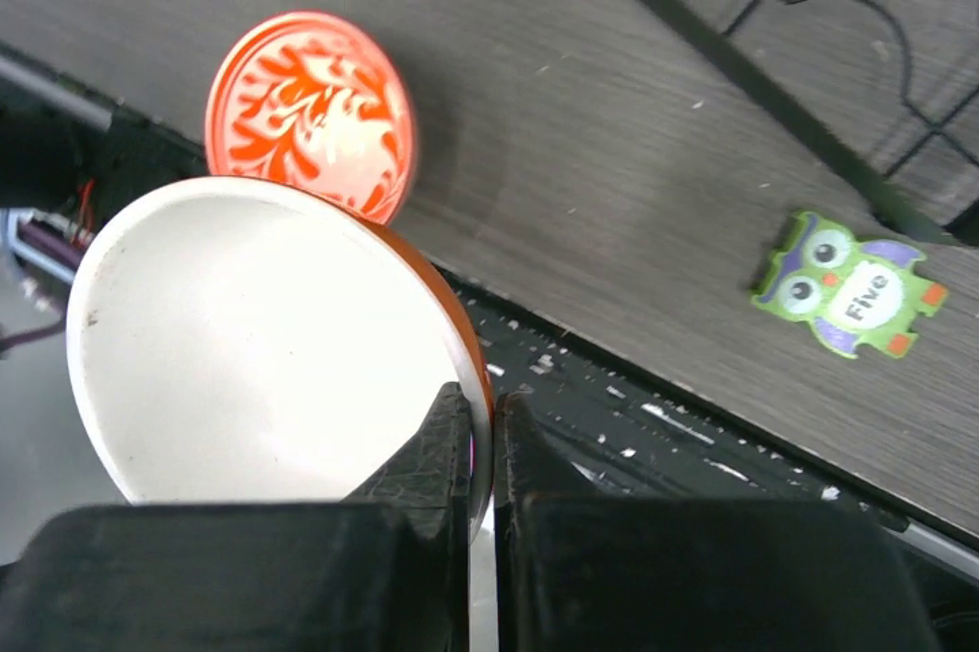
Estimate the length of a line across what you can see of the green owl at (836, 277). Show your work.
Real size ≈ 6.2 cm
Endpoints: (785, 247), (911, 321)
Size in pixels = √((911 - 785)² + (321 - 247)²) = 146 px
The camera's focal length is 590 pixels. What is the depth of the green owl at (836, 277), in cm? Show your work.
Depth = focal length × real size / size in pixels = 590 × 6.2 / 146 = 25.1 cm
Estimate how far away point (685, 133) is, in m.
0.282
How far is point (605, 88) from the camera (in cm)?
28.9
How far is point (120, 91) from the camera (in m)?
0.376
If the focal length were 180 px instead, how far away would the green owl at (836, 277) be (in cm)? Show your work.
Depth = focal length × real size / size in pixels = 180 × 6.2 / 146 = 7.6 cm
